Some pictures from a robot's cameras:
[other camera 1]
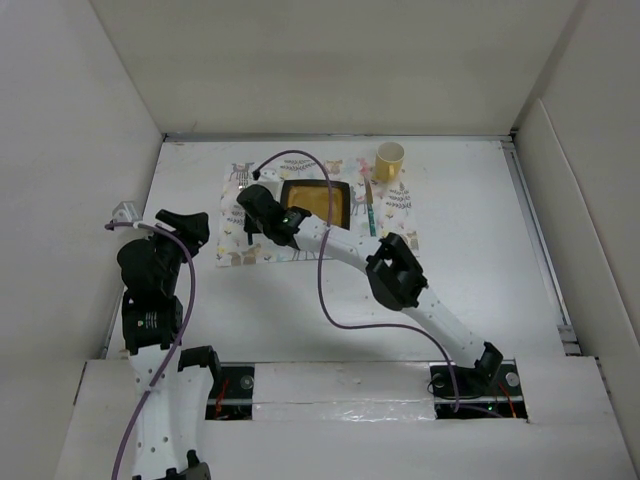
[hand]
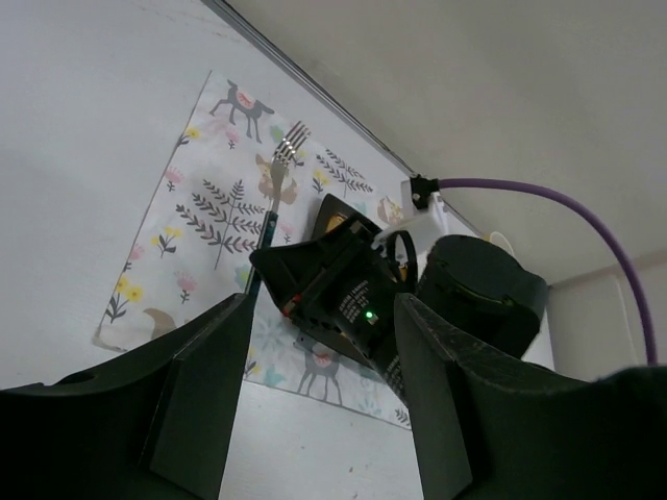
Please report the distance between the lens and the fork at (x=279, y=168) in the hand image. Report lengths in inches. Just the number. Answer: 20.6
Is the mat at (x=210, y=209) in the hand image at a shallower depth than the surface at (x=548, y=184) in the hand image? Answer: yep
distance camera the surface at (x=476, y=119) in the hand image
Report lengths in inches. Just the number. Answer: 26.3
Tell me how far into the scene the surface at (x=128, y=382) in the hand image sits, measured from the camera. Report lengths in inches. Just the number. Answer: 2.7
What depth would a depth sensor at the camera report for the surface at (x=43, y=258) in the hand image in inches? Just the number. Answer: 12.5
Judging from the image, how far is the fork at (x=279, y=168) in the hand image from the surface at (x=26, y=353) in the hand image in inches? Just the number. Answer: 13.0
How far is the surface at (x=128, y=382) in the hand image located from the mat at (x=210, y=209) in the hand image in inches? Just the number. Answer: 15.2
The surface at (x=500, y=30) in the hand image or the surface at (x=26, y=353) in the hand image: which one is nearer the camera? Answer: surface at (x=26, y=353) in the hand image
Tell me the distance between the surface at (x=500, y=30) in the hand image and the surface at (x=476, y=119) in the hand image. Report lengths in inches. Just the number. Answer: 5.7
